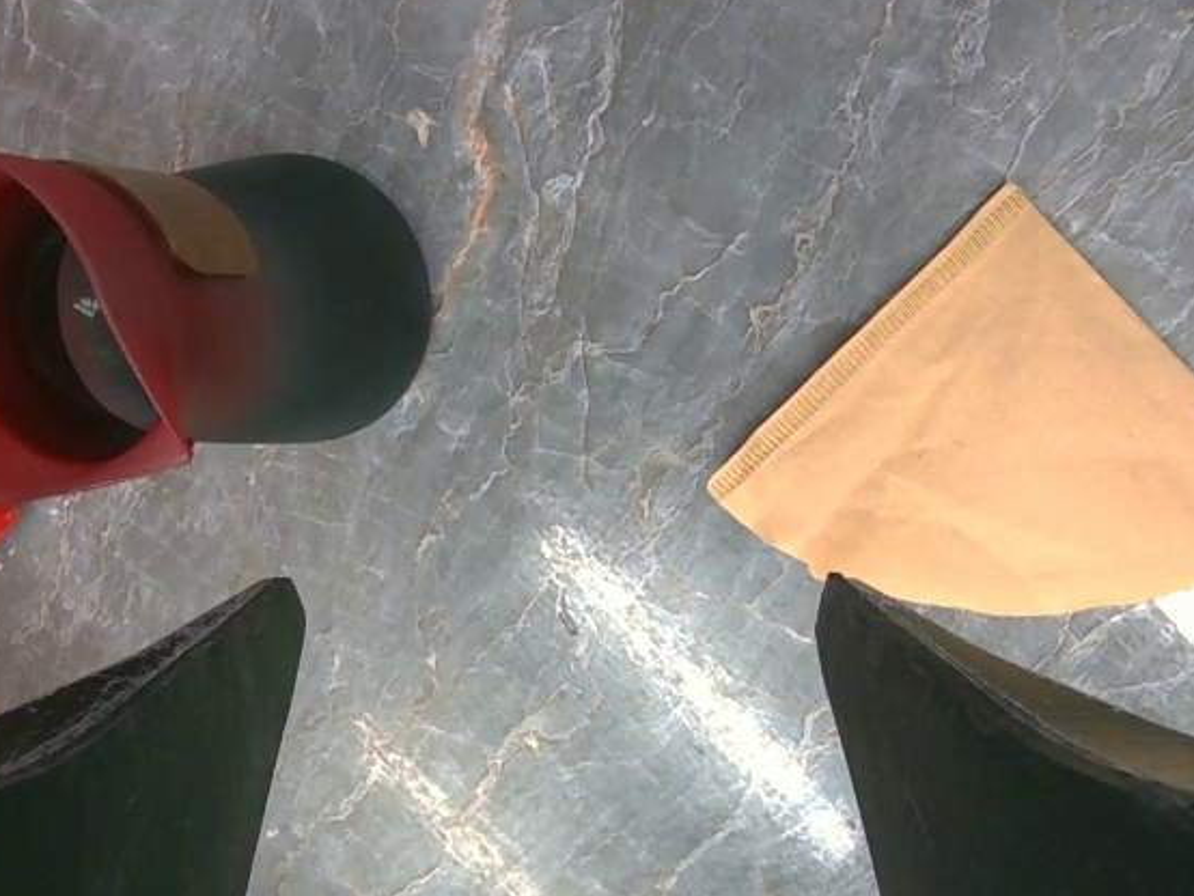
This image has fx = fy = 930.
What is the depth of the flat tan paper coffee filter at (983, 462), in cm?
25.7
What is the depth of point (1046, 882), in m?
0.079
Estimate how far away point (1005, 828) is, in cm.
8.7
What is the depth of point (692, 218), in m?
0.267
